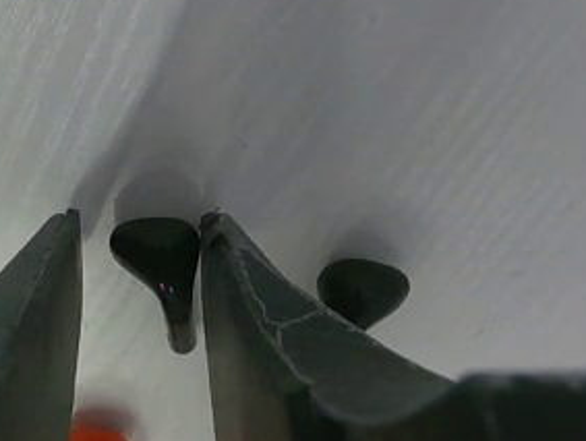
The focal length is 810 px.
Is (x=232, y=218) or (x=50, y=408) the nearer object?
(x=50, y=408)

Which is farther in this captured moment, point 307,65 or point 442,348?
point 442,348

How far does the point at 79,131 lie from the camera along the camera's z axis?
140 mm

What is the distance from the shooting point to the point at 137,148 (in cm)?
14.3

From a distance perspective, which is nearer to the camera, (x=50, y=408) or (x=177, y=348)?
(x=50, y=408)

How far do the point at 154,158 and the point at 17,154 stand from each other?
25mm

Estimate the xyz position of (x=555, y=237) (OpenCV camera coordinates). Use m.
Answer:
(0.048, 0.003, 0.162)

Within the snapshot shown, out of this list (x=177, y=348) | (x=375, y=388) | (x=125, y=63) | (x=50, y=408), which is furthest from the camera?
(x=177, y=348)

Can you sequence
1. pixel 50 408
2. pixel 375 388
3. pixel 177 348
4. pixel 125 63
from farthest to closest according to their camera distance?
pixel 177 348, pixel 125 63, pixel 50 408, pixel 375 388

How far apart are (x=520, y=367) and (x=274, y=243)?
0.196 feet

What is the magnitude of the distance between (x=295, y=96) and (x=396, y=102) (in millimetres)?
18

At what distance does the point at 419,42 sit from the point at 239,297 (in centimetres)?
5.9

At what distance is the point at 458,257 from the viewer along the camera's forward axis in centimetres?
16.2

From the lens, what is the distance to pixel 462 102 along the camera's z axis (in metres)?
0.145

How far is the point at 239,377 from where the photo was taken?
9.2 cm

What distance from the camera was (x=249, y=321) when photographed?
0.316ft

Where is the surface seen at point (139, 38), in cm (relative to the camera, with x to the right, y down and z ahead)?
(-2.6, -3.1, 13.2)

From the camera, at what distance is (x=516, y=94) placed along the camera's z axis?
0.145m

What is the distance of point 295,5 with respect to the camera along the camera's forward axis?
13.2cm

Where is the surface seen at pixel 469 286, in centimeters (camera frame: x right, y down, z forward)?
(3.3, 1.2, 16.6)

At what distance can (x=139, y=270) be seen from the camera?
0.145 meters

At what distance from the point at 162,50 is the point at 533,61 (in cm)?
6.2
